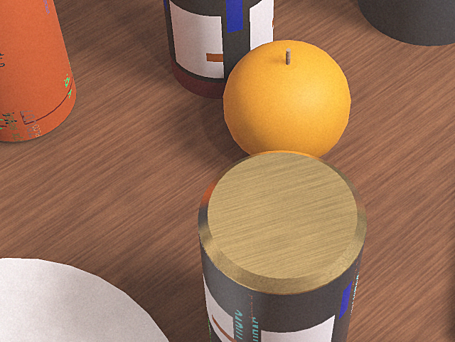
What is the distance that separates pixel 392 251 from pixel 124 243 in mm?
145

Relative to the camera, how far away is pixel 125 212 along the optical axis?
485 mm

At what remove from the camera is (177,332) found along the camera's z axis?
0.442 meters

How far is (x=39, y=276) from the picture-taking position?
44.7 cm

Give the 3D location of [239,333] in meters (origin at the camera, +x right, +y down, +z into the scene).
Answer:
(0.005, 0.067, 0.361)

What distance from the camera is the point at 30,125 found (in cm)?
50.2

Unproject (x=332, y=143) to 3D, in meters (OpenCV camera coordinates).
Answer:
(0.057, -0.015, 0.472)

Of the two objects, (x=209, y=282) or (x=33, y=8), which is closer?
(x=209, y=282)

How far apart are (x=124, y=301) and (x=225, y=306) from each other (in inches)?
3.95

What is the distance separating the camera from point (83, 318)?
1.430 ft

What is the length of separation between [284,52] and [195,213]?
10.1cm

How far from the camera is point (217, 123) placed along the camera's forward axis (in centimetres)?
52.0

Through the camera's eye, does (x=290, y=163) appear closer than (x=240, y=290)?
No

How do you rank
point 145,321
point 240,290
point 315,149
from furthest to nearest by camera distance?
point 315,149, point 145,321, point 240,290

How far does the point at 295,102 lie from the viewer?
0.451 m

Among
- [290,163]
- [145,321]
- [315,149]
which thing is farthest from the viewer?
[315,149]

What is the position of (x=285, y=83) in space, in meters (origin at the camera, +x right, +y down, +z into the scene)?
(0.030, -0.045, 0.453)

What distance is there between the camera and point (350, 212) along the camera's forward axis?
1.103ft

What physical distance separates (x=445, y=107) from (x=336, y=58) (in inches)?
2.95

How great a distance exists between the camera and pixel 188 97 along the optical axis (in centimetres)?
53.3

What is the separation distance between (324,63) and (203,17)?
71 mm

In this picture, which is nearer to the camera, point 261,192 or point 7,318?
point 261,192

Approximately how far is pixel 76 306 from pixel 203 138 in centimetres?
13.1
